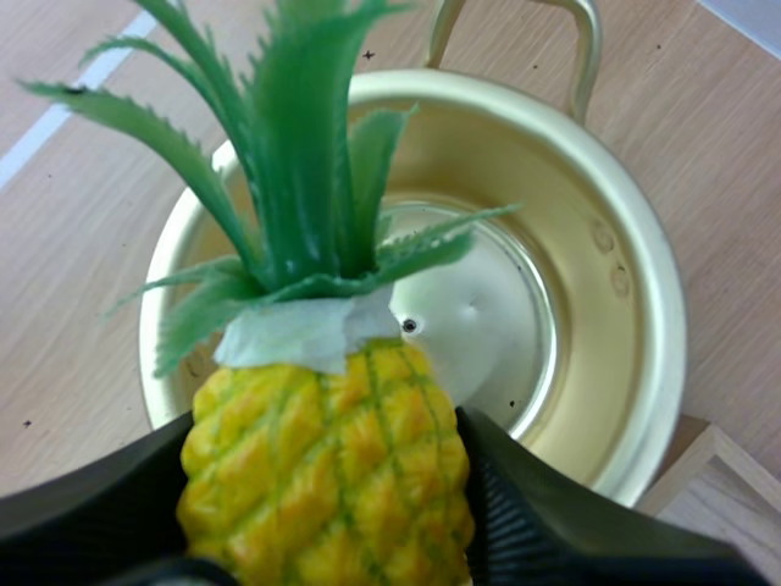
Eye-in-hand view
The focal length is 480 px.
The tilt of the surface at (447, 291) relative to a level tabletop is 3°.
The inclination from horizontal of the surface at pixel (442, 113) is 83°.
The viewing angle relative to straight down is 10°.
